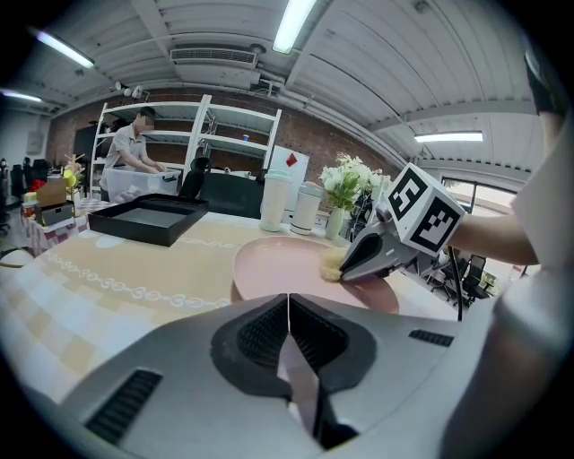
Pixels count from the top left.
Check whether the distance from the camera to the spot at (390, 131) is below 20 ft.
Answer: Yes
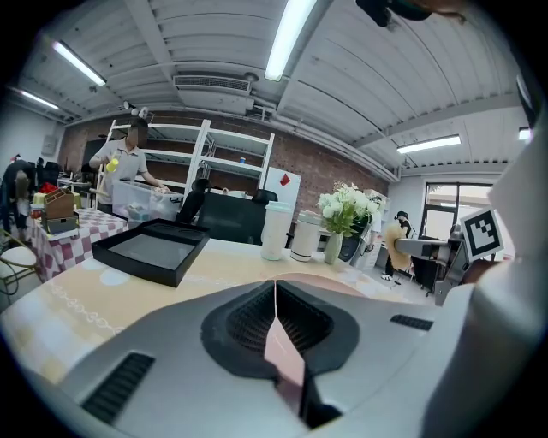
Check whether the distance from the camera to the spot at (293, 318) is below 0.11 ft.
Answer: No
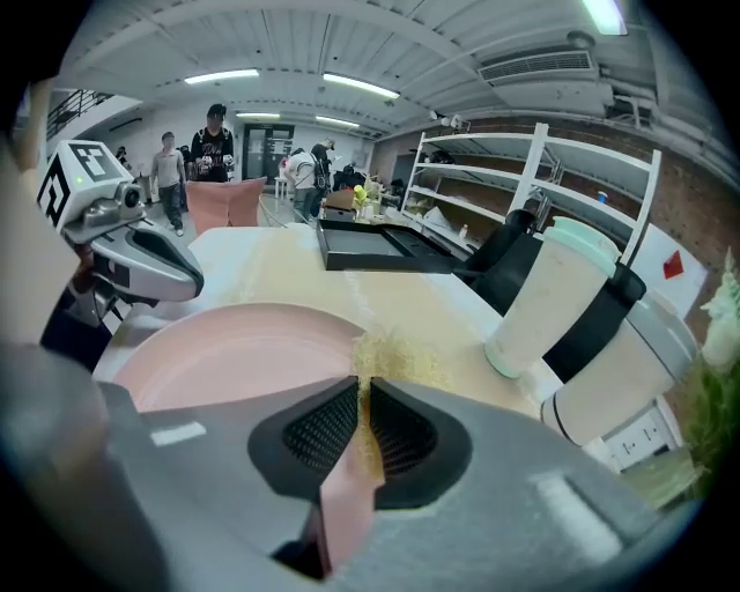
Check whether the distance from the camera to the spot at (461, 320) is below 1 ft.
Answer: Yes
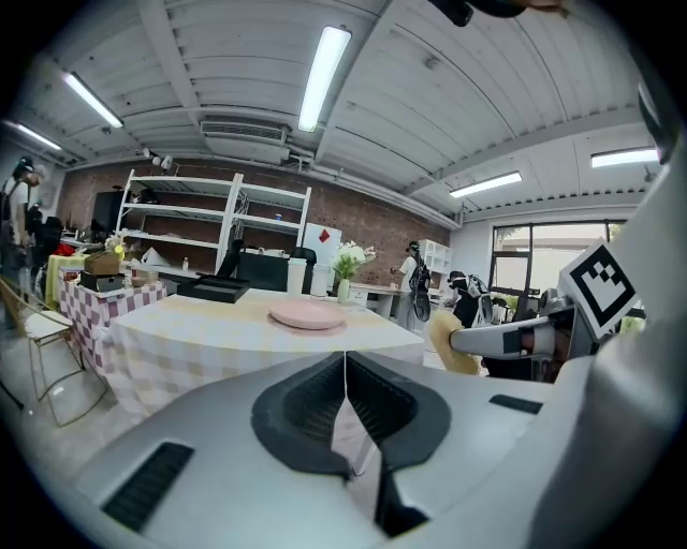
Check whether the distance from the camera to the spot at (297, 242) is below 9 ft.
Answer: Yes
